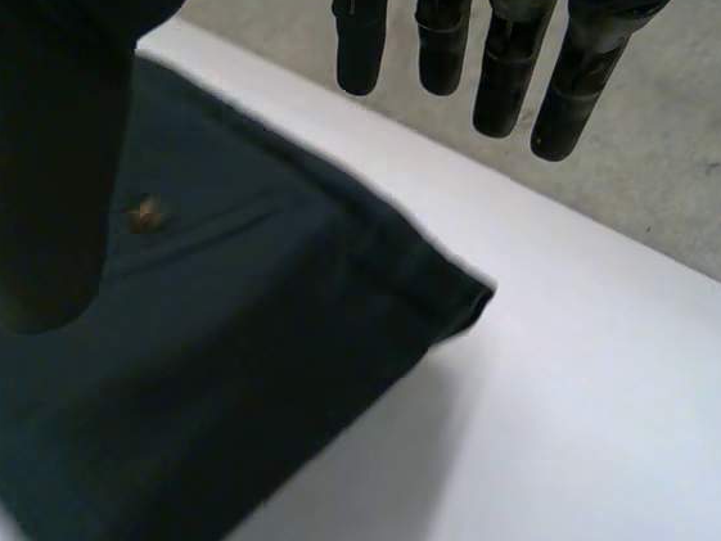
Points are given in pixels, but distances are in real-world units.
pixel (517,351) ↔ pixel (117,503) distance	22 cm.
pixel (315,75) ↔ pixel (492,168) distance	28 cm.
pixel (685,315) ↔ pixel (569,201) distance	21 cm.
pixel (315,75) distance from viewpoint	71 cm.
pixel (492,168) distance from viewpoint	65 cm.
